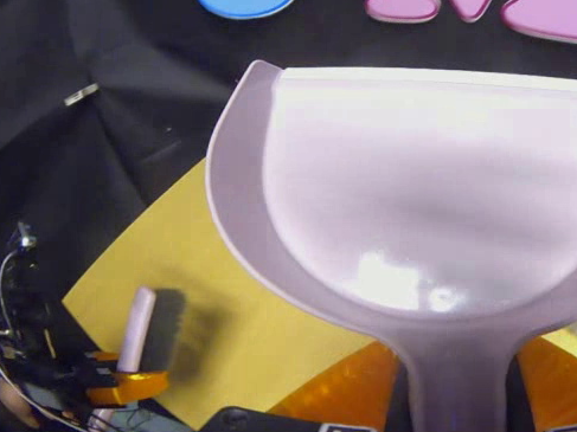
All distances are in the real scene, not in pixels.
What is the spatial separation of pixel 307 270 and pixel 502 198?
9.3cm

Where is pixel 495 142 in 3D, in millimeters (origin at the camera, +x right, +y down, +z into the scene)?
(91, -37, 146)

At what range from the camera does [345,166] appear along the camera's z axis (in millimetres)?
171

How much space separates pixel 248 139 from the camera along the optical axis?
0.182 metres

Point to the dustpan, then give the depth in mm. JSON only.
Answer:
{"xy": [433, 204], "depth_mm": 153}

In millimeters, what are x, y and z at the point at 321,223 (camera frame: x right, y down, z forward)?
(15, 3, 169)

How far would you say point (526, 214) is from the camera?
5.36 inches

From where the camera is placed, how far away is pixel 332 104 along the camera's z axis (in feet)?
0.591

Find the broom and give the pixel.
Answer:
(139, 328)

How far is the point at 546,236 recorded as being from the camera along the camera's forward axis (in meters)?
0.131

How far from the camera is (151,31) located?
2.220 ft

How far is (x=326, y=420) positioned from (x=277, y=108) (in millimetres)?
161

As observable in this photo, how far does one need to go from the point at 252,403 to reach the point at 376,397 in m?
0.248

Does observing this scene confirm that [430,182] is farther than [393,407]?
Yes

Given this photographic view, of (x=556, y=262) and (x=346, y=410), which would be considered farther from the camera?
(x=556, y=262)

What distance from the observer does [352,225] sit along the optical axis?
6.48 inches

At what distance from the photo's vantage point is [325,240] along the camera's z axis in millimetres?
167

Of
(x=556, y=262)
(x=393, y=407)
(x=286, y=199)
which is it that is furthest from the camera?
(x=286, y=199)

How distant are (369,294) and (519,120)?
11.3 centimetres
